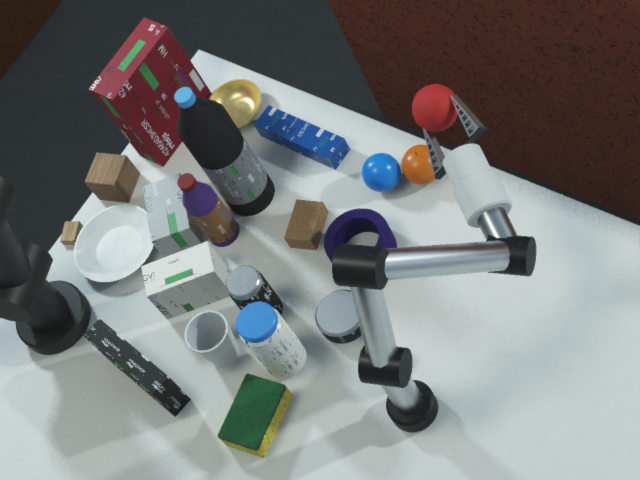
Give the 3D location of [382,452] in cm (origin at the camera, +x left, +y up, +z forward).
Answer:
(-9.6, -32.7, 219.1)

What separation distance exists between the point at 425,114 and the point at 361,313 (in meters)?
0.37

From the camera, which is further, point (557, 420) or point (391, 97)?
point (391, 97)

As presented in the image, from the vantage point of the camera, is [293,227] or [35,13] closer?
[293,227]

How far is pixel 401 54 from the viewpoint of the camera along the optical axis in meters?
3.03

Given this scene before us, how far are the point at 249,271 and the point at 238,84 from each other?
0.47m

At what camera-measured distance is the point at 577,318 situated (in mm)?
2199

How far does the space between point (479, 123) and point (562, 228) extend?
26.3cm

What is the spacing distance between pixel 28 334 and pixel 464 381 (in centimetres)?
77.8

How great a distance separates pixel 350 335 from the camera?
2282 millimetres

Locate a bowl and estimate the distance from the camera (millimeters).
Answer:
(239,100), 2622 millimeters

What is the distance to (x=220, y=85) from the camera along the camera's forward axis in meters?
2.62

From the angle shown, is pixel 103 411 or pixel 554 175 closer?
pixel 103 411

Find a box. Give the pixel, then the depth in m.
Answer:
[186,280], 2.355 m

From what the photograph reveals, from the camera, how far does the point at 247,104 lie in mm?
2612

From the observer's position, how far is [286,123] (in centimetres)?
251.7

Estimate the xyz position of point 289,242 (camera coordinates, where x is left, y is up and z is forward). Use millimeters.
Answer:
(52, -4, 2412)

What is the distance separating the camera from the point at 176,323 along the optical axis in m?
2.43

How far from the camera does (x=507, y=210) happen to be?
2127 millimetres
